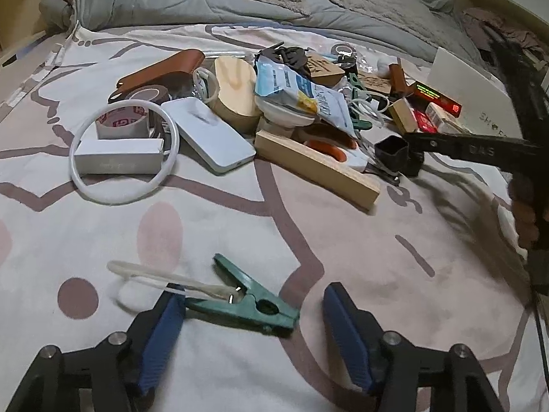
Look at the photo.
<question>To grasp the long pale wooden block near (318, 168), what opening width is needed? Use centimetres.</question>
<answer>approximately 2.1 cm</answer>
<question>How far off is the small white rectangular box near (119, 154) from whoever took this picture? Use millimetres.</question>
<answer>approximately 149 mm</answer>
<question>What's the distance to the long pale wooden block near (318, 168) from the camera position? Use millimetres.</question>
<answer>approximately 168 mm</answer>
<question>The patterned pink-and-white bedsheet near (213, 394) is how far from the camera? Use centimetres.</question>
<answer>approximately 8.6 cm</answer>
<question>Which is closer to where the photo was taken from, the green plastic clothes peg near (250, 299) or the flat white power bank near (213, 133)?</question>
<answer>the green plastic clothes peg</answer>
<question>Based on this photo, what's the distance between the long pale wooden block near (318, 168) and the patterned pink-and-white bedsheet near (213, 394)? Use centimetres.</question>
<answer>approximately 14.7 cm</answer>
